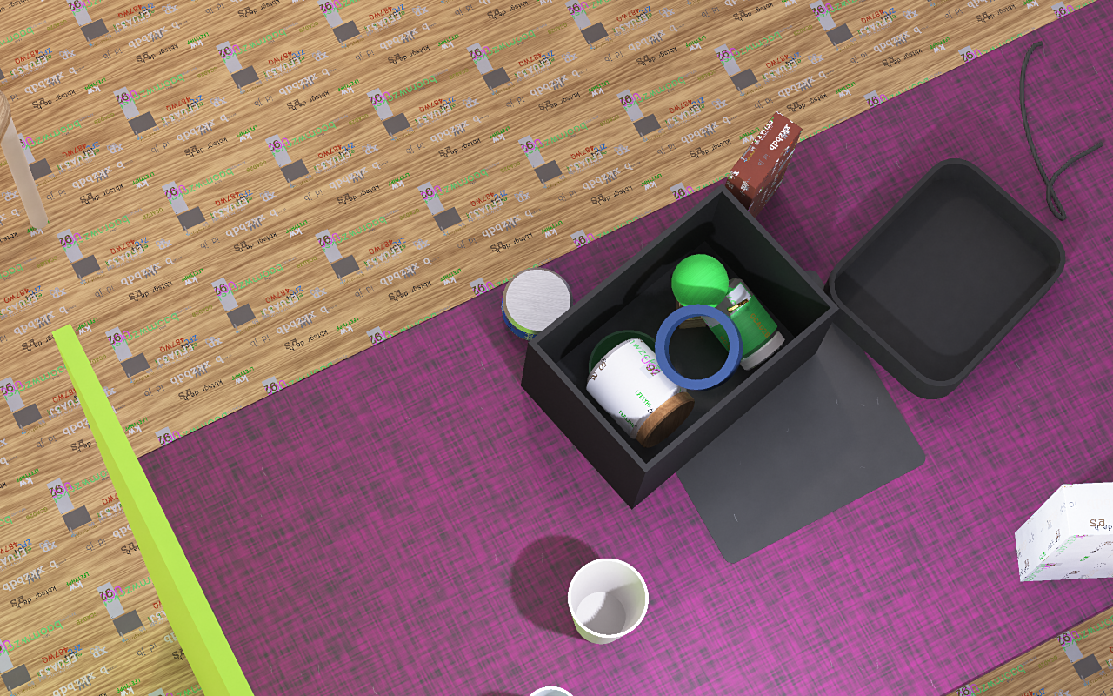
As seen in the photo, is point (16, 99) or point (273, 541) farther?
point (16, 99)

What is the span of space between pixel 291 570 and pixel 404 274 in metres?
1.145

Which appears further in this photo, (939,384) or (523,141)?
(523,141)

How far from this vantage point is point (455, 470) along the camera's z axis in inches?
119.29

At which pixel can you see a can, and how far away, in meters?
(535, 301), 3.063 meters

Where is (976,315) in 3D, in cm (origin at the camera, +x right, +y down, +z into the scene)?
(51.1, -4.0, 312.6)

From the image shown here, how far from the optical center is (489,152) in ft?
13.561

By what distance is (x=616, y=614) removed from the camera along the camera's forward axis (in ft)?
9.794

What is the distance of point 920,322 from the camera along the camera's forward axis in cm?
311.8

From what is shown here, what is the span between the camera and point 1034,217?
122.59 inches

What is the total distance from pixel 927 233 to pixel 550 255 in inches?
41.03

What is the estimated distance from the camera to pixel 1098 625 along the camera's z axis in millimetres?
3959

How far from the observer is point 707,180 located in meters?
4.142

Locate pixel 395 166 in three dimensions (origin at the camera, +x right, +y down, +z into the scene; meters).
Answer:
(-0.259, -0.291, 4.116)

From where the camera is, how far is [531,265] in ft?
13.384

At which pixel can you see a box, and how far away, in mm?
(763, 163), 2971 mm

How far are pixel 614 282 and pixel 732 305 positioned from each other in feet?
0.525

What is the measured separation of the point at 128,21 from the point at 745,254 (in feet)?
4.937

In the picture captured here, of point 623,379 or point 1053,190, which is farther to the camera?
point 1053,190
